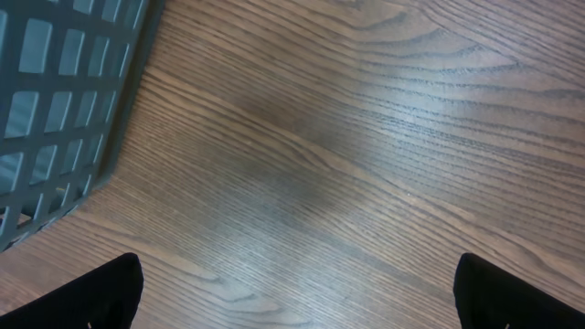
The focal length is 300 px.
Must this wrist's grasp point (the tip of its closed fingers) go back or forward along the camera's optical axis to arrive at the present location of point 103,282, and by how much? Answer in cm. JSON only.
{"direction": "back", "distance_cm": 1.8}

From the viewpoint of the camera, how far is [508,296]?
6.8cm

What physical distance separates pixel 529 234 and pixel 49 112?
36.9cm

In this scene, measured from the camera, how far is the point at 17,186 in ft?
0.55

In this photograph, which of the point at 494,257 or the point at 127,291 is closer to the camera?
the point at 127,291

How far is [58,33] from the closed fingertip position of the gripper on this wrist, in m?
0.17

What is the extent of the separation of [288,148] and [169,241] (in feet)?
0.51

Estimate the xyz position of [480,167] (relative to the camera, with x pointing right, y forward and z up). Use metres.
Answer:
(0.154, 0.245, -0.002)

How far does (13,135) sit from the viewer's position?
152mm

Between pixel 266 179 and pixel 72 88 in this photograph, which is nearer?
pixel 72 88

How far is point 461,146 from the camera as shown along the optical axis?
9.58 inches

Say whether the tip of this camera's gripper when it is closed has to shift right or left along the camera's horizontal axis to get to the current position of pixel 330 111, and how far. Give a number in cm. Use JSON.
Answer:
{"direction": "right", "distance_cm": 3.1}

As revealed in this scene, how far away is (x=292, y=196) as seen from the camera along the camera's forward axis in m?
0.27

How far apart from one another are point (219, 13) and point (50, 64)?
0.14 meters

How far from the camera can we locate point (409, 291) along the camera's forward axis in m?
0.27

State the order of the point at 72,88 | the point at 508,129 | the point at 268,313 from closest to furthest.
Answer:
the point at 72,88 < the point at 508,129 < the point at 268,313

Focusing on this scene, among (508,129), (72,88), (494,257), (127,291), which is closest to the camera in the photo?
(127,291)

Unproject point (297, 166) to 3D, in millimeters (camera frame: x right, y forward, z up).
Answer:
(3, 264, -1)

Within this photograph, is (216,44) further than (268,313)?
No

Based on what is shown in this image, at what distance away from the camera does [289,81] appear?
0.821ft

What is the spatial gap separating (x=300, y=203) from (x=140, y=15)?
0.19 m

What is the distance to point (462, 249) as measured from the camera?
0.852 feet

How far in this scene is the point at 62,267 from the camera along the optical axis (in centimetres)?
31.9

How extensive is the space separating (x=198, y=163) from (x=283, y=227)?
99 millimetres

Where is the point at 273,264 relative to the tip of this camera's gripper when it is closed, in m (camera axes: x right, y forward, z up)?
(-0.019, 0.191, -0.062)

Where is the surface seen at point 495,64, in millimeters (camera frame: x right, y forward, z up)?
(156, 228, 79)

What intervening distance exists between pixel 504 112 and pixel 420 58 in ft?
0.26
